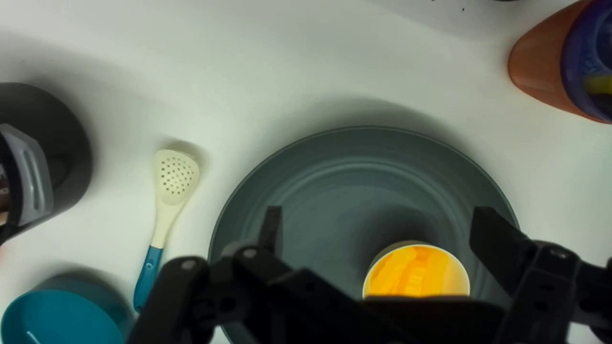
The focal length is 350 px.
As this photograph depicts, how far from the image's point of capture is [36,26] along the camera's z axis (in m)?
0.27

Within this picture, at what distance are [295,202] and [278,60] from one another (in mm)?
115

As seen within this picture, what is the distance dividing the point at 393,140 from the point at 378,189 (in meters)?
0.05

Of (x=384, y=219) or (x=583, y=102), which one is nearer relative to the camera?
(x=583, y=102)

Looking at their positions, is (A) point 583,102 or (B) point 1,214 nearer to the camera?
(A) point 583,102

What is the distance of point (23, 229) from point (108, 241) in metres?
0.09

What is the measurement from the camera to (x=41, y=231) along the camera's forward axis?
12.37 inches

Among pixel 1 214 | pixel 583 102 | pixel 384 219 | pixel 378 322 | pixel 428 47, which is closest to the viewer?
pixel 378 322

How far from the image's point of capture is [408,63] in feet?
0.88

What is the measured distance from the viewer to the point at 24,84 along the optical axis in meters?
0.28

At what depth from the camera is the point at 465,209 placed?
0.28 metres

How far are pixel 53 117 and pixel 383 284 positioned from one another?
11.02 inches

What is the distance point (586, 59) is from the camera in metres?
0.18

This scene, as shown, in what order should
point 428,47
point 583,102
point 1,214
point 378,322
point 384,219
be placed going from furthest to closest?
point 384,219
point 428,47
point 1,214
point 583,102
point 378,322

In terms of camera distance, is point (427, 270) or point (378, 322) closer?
point (378, 322)

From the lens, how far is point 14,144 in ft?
0.68

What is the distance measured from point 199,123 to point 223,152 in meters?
0.03

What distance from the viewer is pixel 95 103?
11.24 inches

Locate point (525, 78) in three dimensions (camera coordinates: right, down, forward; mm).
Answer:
(150, -65, 241)

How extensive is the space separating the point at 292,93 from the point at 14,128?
183 millimetres

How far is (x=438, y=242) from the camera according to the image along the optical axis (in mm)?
303

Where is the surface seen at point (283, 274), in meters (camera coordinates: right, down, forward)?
(-0.007, 0.029, 0.100)

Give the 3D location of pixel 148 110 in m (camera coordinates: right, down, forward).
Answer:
(-0.129, -0.051, 0.285)
